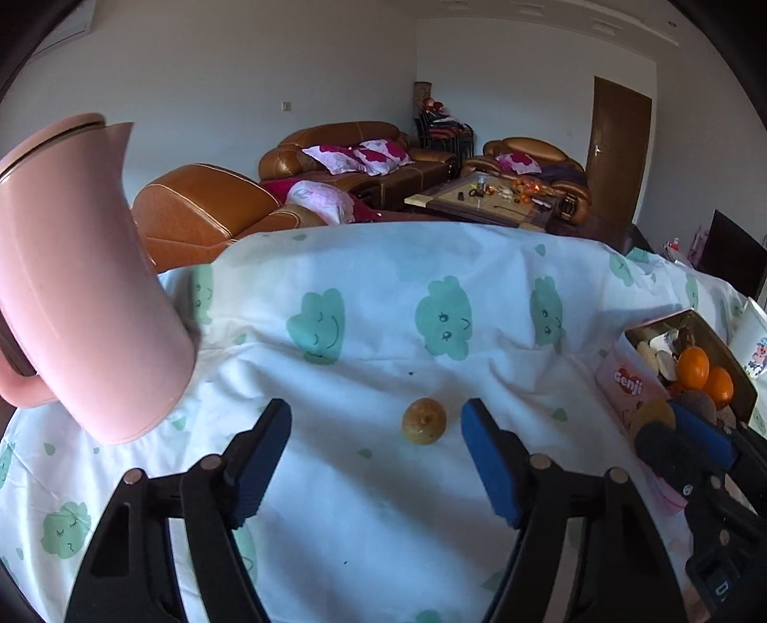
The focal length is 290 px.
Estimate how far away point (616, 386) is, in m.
0.16
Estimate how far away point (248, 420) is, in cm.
16.2
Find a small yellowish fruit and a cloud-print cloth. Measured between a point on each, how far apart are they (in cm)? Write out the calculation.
Small yellowish fruit: at (423, 421), depth ≈ 15.4 cm
Cloud-print cloth: at (384, 502), depth ≈ 13.0 cm
Gap in the image plane ≈ 4.3 cm
Depth gap = 15.4 − 13.0 = 2.4 cm
Total distance = √(gap in the image plane² + depth gap²) = √(4.3² + 2.4²) = 4.9 cm
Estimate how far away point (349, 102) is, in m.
2.52
